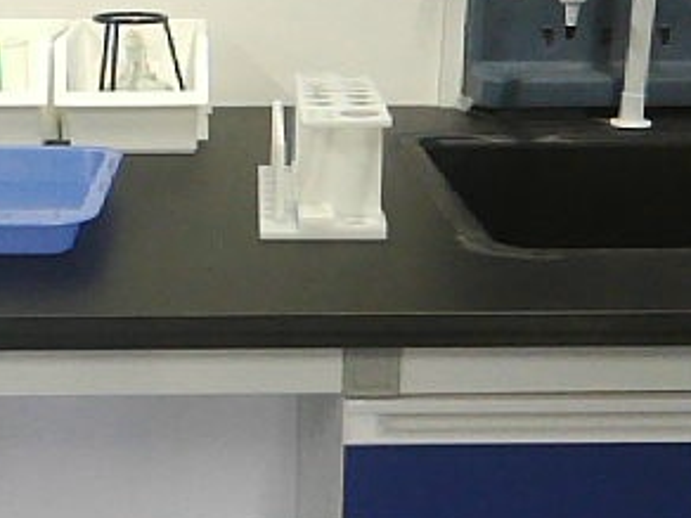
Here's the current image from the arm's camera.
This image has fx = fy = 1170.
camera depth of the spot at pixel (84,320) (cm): 73.9
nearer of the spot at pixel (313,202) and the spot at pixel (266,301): spot at pixel (266,301)
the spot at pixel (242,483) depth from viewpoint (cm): 120.1
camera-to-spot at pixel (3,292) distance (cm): 77.6
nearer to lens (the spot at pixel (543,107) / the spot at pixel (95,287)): spot at pixel (95,287)
